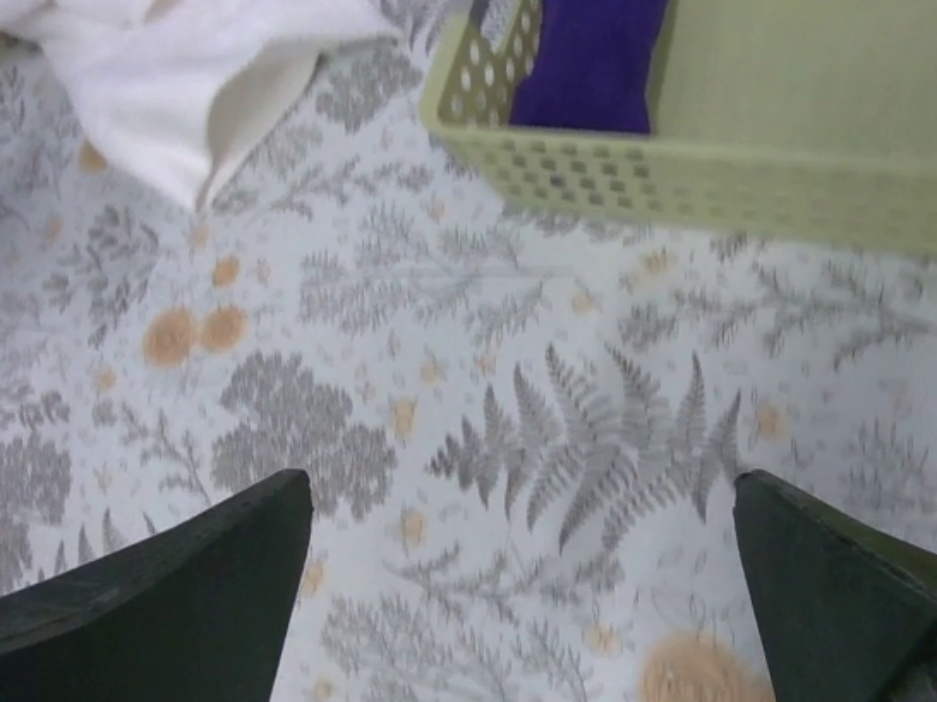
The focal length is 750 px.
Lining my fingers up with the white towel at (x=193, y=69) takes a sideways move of 19.2 cm left.
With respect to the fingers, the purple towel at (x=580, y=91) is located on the right.
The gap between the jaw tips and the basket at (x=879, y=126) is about 29.5 cm.
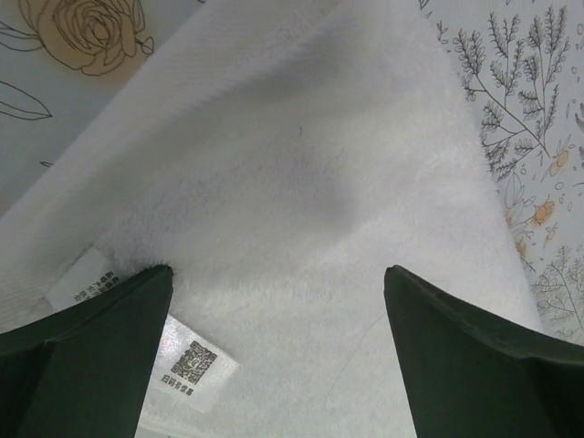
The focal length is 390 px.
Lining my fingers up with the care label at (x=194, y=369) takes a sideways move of 3.6 cm left.
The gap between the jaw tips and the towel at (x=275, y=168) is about 4.1 cm.
